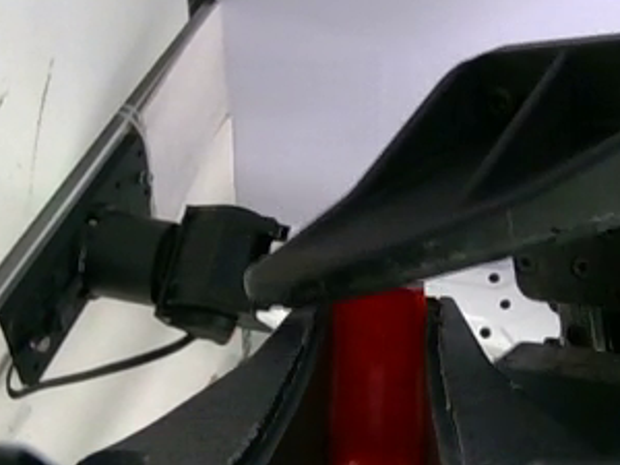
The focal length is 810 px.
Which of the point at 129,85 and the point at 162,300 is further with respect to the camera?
the point at 129,85

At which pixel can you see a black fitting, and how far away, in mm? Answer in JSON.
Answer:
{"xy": [158, 271], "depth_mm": 574}

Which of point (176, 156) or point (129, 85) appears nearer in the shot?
point (129, 85)

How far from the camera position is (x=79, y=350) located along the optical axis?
64.1cm

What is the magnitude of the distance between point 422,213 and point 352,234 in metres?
0.012

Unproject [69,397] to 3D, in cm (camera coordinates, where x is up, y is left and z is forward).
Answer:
(-12.4, 17.9, 63.9)

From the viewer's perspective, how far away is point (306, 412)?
0.295ft

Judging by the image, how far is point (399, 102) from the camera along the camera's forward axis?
2.602ft

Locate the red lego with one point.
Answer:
(379, 401)

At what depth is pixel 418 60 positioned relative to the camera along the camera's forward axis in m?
0.754

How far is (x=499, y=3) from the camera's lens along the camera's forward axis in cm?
69.0

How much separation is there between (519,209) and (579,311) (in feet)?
0.253

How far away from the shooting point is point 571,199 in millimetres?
119

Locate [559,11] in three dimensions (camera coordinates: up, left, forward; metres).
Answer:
(0.194, -0.218, 0.681)

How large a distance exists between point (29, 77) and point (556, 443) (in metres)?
0.475

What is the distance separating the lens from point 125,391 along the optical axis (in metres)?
0.749

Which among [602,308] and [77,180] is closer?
[602,308]

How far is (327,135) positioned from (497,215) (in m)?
0.732

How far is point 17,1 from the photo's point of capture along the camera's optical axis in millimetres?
472
